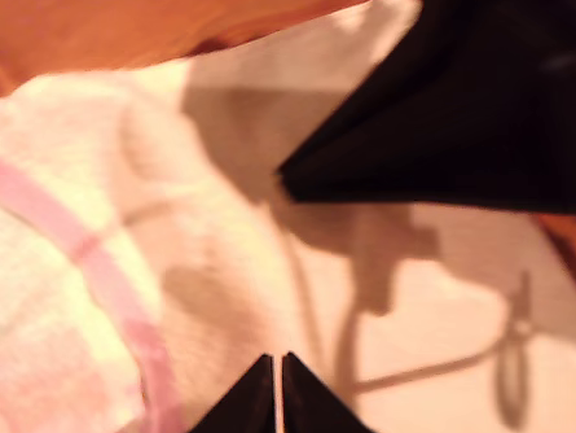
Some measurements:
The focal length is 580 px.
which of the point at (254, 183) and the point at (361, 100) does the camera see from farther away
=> I'd go with the point at (254, 183).
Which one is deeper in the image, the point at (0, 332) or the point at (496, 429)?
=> That's the point at (496, 429).
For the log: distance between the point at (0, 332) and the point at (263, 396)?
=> Roughly 92 millimetres in a straight line.
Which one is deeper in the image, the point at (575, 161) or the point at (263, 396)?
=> The more distant is the point at (575, 161).
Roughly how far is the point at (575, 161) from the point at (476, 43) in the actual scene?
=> About 39 millimetres, straight-line.
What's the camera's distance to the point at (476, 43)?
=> Somewhere near 153 millimetres.
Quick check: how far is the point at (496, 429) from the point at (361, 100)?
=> They're about 141 millimetres apart.
